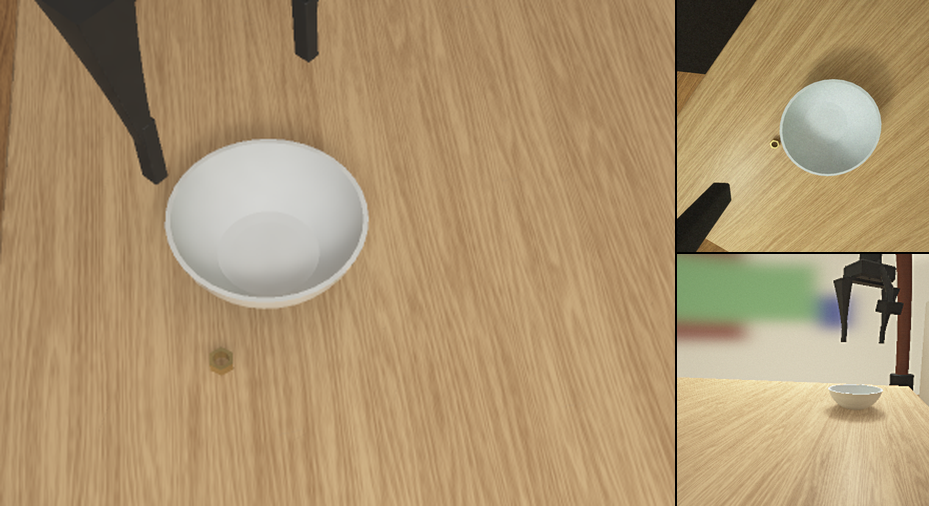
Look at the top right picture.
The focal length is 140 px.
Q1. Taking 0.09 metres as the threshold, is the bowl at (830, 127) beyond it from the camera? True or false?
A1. True.

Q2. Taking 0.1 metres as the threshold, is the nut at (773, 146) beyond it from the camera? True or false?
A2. True.

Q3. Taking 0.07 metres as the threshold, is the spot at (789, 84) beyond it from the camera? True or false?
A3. True.

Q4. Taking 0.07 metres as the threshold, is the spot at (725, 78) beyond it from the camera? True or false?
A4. True.

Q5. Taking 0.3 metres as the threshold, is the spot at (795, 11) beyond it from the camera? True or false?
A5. False.

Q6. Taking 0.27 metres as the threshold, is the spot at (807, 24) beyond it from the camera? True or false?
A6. False.

